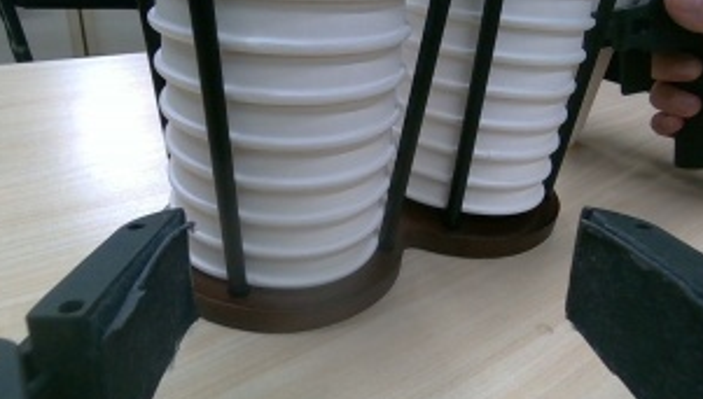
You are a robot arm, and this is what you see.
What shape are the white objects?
They are round and roughly cylindrical, with raised rings around their sides.
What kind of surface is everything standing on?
Everything is standing on a light tabletop with a wood-grain look.
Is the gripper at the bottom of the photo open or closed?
It is open.
i need the depth for the dark round double cup holder at pixel (302,297)
Measure in centimetres.
18.4
